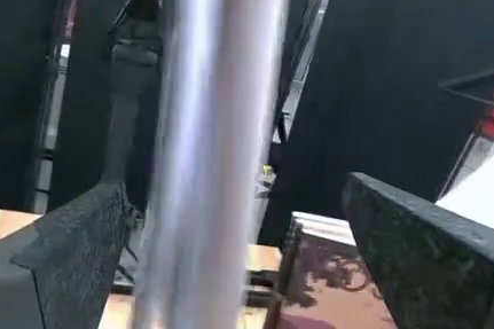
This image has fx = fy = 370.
What distance lies between the book @ 330,299 and the tips of the gripper (metres)? Format: JSON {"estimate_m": 0.192}
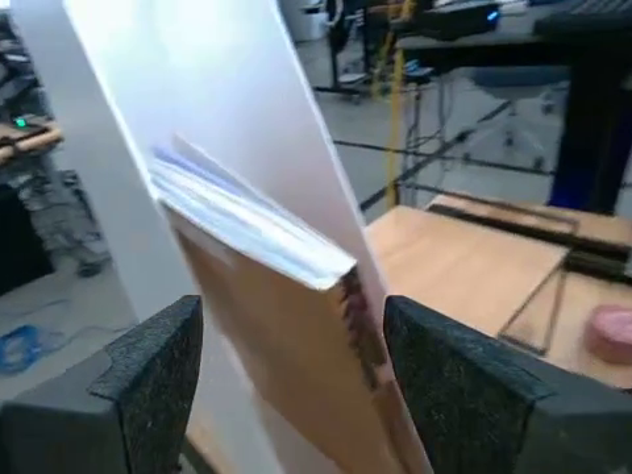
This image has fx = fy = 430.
What distance lies between the brown book and the tips of the gripper (metres)? Format: JSON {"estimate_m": 0.013}
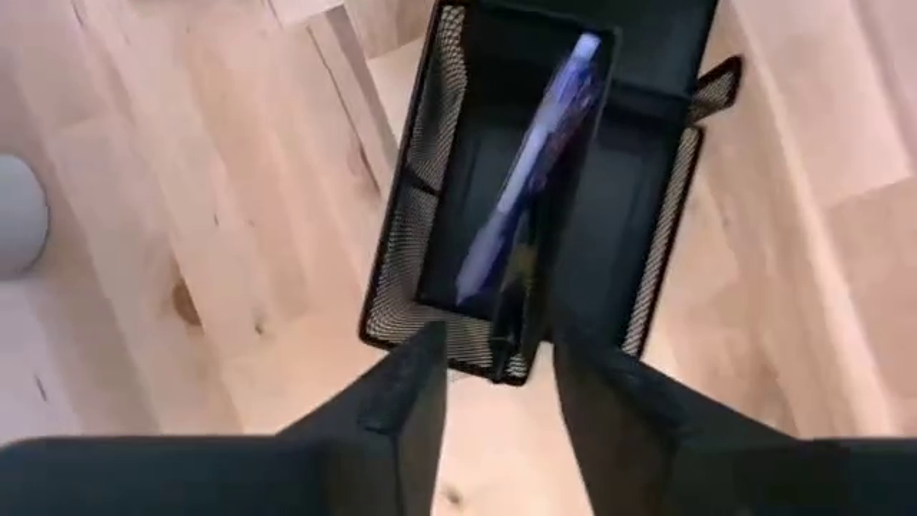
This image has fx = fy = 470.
What distance lies between the small white pot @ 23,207 and the tips of the gripper (metres)? Format: JSON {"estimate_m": 0.271}
